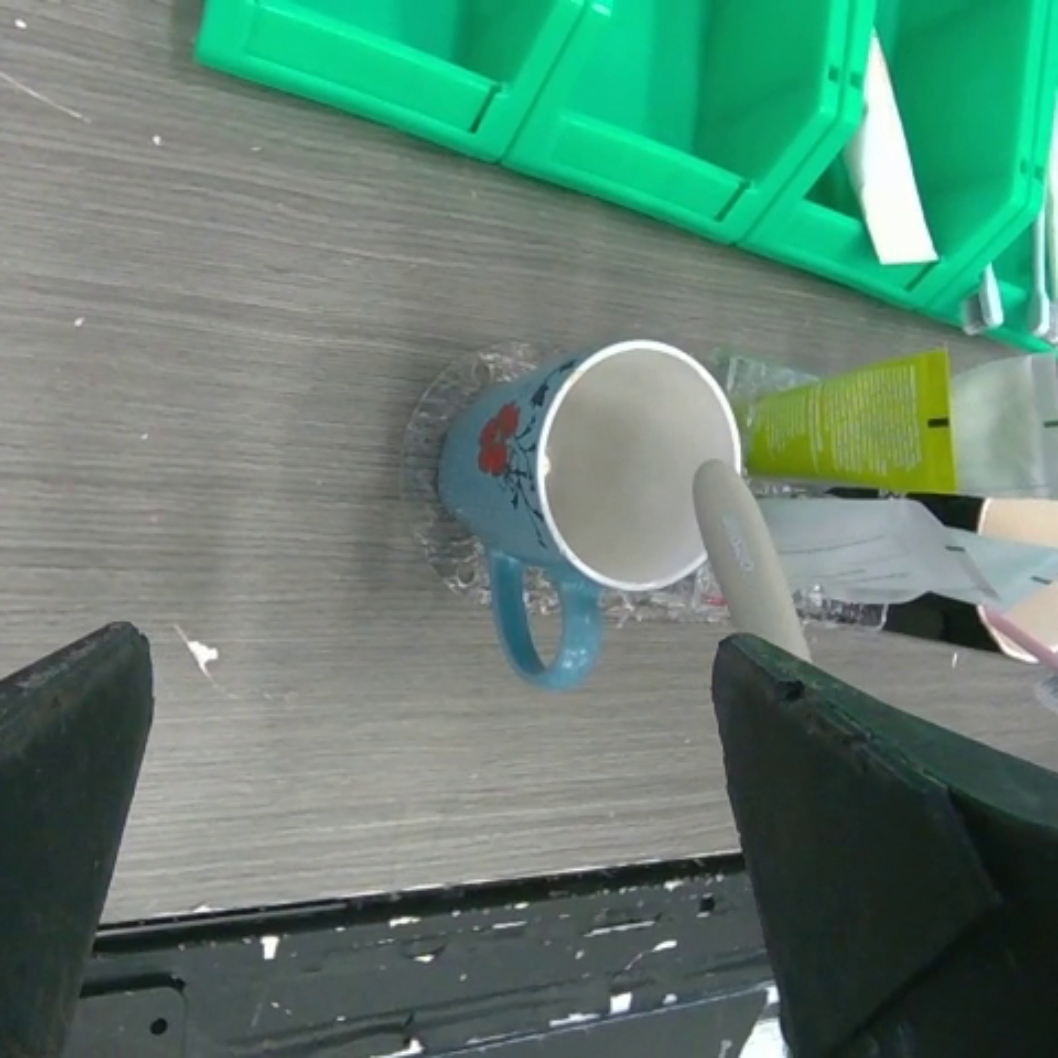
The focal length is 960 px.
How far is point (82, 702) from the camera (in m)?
0.121
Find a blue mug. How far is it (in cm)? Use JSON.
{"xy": [578, 446], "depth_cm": 39.2}
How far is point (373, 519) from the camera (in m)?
0.386
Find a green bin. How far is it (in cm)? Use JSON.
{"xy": [422, 65], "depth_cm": 33.4}
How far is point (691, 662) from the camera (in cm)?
45.9
